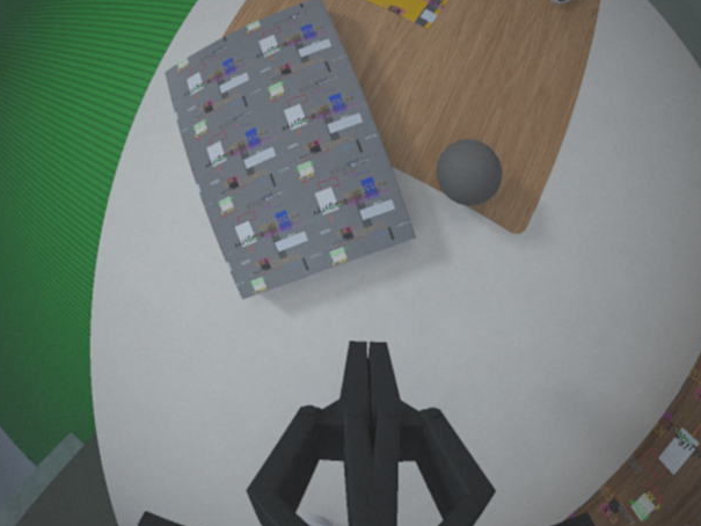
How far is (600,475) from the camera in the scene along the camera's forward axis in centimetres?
37.4

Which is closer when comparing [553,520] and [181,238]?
[181,238]

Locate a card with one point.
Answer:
(406, 0)

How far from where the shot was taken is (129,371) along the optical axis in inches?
12.93

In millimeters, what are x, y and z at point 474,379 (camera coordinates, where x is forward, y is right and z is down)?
(311, 142, 134)

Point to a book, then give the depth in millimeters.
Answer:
[285,151], 237 millimeters

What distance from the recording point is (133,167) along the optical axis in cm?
26.6

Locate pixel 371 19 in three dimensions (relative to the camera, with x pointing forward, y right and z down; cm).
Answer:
(22.8, 1.9, -23.6)

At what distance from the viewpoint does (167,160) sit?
0.265 m

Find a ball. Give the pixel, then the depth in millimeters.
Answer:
(469,173), 208 millimeters

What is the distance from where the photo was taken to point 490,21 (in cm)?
22.1

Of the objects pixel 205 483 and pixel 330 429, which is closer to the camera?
pixel 330 429

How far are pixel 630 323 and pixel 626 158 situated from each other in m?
0.227

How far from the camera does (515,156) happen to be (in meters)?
0.254

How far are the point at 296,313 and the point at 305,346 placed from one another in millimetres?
39

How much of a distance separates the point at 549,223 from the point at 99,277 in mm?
536

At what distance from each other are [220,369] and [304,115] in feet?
0.931

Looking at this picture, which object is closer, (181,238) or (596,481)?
(181,238)

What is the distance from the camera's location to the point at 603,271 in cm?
27.7

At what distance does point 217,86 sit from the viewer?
0.735 feet
